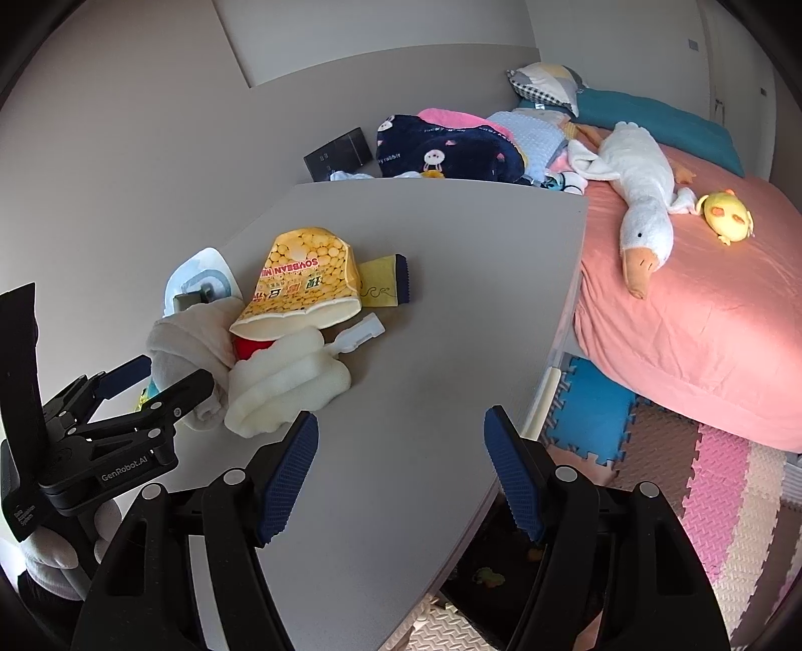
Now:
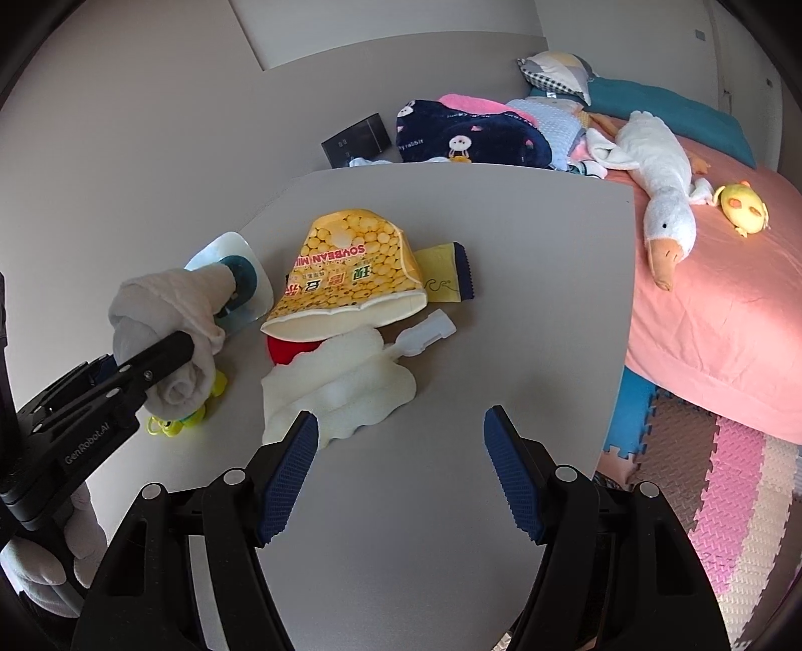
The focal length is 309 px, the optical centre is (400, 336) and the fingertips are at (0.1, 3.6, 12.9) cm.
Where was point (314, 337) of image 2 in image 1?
[270, 336]
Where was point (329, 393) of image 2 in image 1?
[275, 381]
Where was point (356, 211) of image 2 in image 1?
[310, 229]
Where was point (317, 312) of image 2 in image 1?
[273, 315]
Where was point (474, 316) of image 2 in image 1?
[408, 318]
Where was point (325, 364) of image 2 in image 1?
[275, 359]
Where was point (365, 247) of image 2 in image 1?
[318, 260]
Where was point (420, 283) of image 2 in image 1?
[356, 291]
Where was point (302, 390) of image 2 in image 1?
[255, 380]
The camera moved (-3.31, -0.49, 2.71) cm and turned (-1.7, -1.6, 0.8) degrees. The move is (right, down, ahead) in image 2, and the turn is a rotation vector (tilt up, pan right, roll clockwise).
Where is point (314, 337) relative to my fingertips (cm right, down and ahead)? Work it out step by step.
Match in image 1: (270, 336)
Lens distortion: too large to triangulate
Depth by eye ~ 17.4 cm
Right of the camera ~ -5.0 cm
Down from the camera ~ 0.0 cm
From the fingertips = (right, down, depth) - fingertips = (-5.0, 0.0, 17.4) - (0.1, 3.6, 12.9) = (-5.1, -3.6, 4.5) cm
Between the fingers? no
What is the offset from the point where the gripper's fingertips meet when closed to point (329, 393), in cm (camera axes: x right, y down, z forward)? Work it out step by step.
Match in image 1: (275, 381)
Lens distortion: too large to triangulate
Depth by eye ~ 14.0 cm
Right of the camera = (x - centre x) * depth / focal length = (329 - 400) * 14.0 / 309 = -3.2 cm
Down from the camera = (y - centre y) * depth / focal length = (393 - 336) * 14.0 / 309 = 2.6 cm
From the fingertips = (right, down, depth) - fingertips = (-3.2, 2.6, 14.0) - (0.1, 3.6, 12.9) = (-3.3, -1.0, 1.1) cm
Between the fingers? maybe
